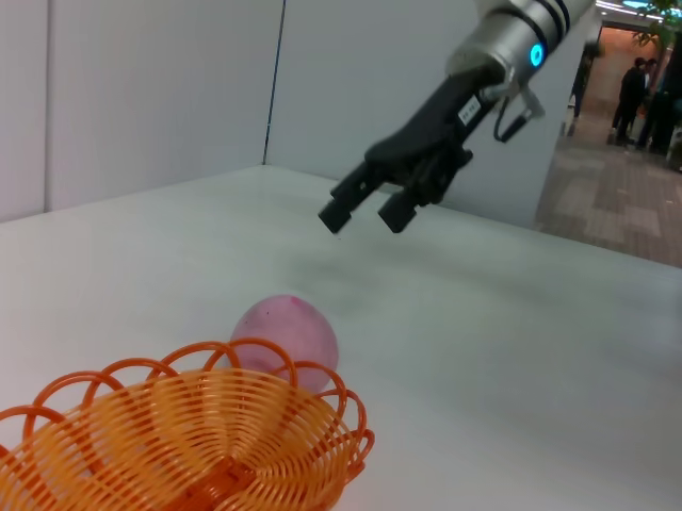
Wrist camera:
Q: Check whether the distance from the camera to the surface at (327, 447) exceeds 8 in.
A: yes
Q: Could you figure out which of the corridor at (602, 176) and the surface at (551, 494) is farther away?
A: the corridor at (602, 176)
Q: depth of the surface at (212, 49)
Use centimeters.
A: about 70.5 cm
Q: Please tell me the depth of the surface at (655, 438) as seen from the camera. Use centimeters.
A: about 37.5 cm
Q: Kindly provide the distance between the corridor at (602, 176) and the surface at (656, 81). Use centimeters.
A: about 50.4 cm
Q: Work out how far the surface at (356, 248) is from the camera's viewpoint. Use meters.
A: about 0.611 m
